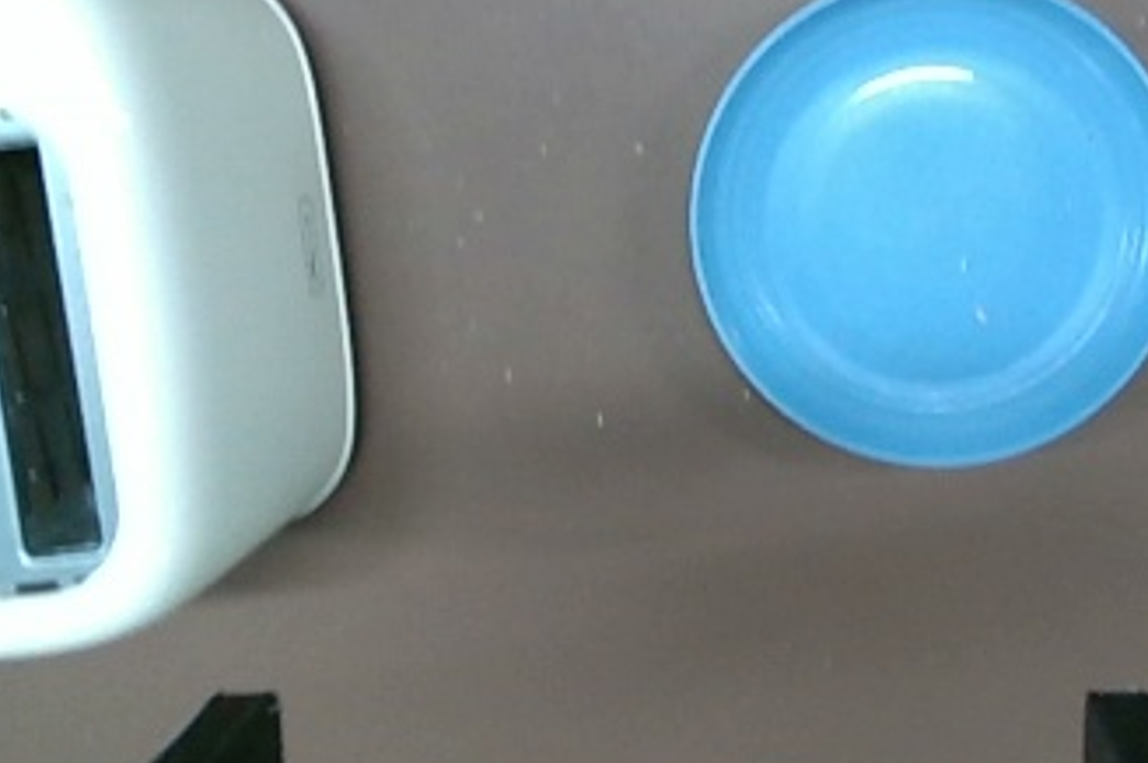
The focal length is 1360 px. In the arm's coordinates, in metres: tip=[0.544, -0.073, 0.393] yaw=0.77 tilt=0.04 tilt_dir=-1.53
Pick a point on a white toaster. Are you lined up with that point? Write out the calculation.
White toaster: pixel (43, 264)
Going straight down, the gripper lands at: (779, 244)
Offset right in the picture ~ -0.236 m
Offset up in the picture ~ 0.013 m
Picture right, in the arm's axes = (cos(yaw), sin(yaw)) = (cos(0.77), sin(0.77)) = (0.718, 0.696)
Picture up, in the arm's axes = (-sin(yaw), cos(yaw)) = (-0.696, 0.718)
Move = offset right * picture right + offset up * picture up = -0.236 * (0.718, 0.696) + 0.013 * (-0.696, 0.718) = (-0.178, -0.155) m
Target = tip + move = (0.544, -0.073) + (-0.178, -0.155) = (0.366, -0.228) m
Distance to move = sqrt((-0.178)**2 + (-0.155)**2) = 0.236 m
Lined up (within 0.02 m)? 0.236 >= 0.02, so no
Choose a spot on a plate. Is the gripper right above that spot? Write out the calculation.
Plate: pixel (939, 173)
Going straight down, the gripper lands at: (779, 244)
Offset right in the picture ~ 0.065 m
Offset up in the picture ~ 0.027 m
Picture right, in the arm's axes = (cos(yaw), sin(yaw)) = (cos(0.77), sin(0.77)) = (0.718, 0.696)
Picture up, in the arm's axes = (-sin(yaw), cos(yaw)) = (-0.696, 0.718)
Move = offset right * picture right + offset up * picture up = 0.065 * (0.718, 0.696) + 0.027 * (-0.696, 0.718) = (0.028, 0.065) m
Target = tip + move = (0.544, -0.073) + (0.028, 0.065) = (0.572, -0.008) m
Distance to move = sqrt(0.028**2 + 0.065**2) = 0.071 m
Lined up (within 0.02 m)? 0.071 >= 0.02, so no
